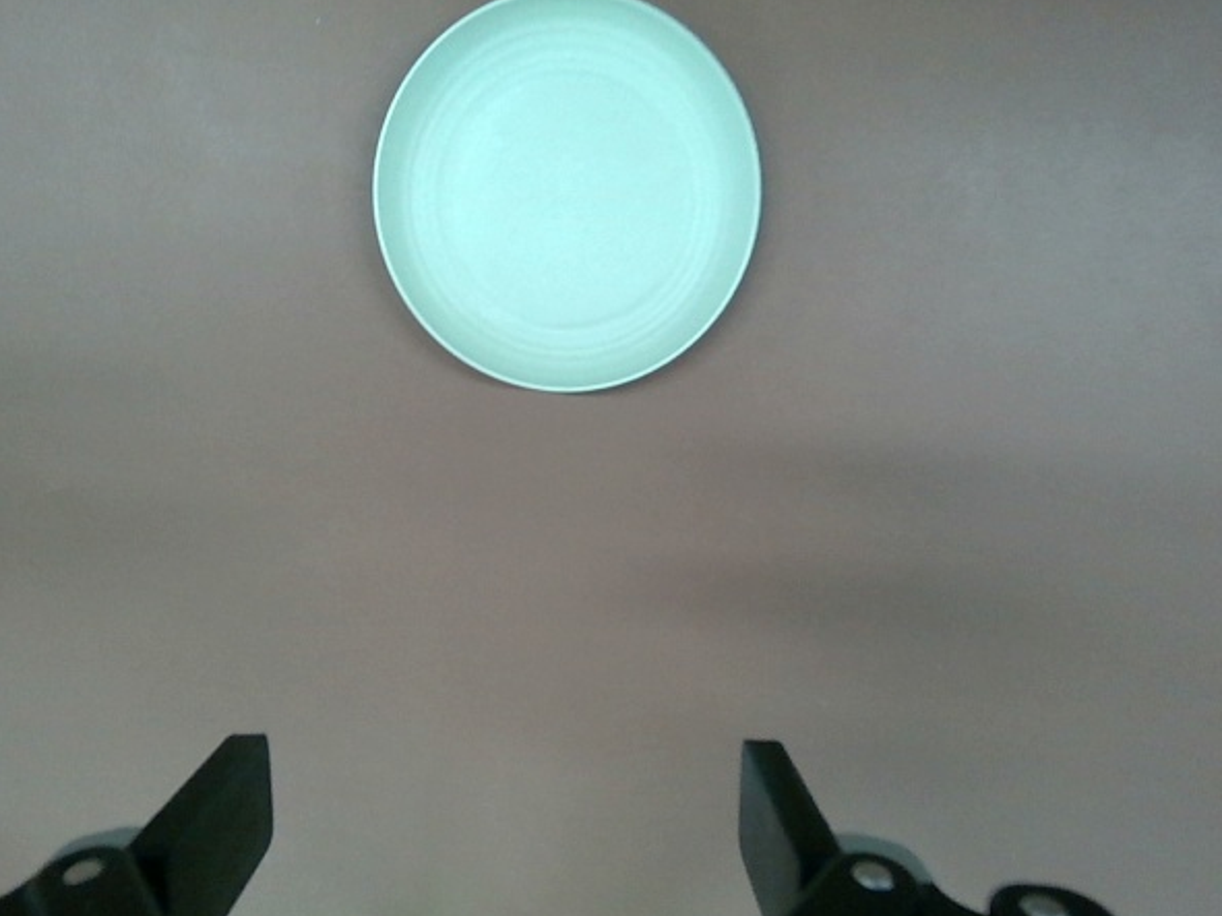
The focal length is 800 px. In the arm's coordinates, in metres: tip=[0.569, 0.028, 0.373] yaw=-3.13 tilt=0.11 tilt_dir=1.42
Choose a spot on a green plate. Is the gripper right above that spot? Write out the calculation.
Green plate: pixel (569, 189)
Where the gripper would land: (553, 430)
Error right in the image ≈ 0.013 m
Error up in the image ≈ 0.150 m
Image right, in the arm's axes = (cos(yaw), sin(yaw)) = (cos(-3.13), sin(-3.13)) = (-1.000, -0.012)
Image up, in the arm's axes = (-sin(yaw), cos(yaw)) = (0.012, -1.000)
Move = error right * image right + error up * image up = 0.013 * (-1.000, -0.012) + 0.150 * (0.012, -1.000) = (-0.011, -0.150) m
Goal = tip + move = (0.569, 0.028) + (-0.011, -0.150) = (0.558, -0.122) m
Length of the move = sqrt((-0.011)^2 + (-0.150)^2) = 0.150 m
Lined up (within 0.02 m)? 0.150 >= 0.02, so no
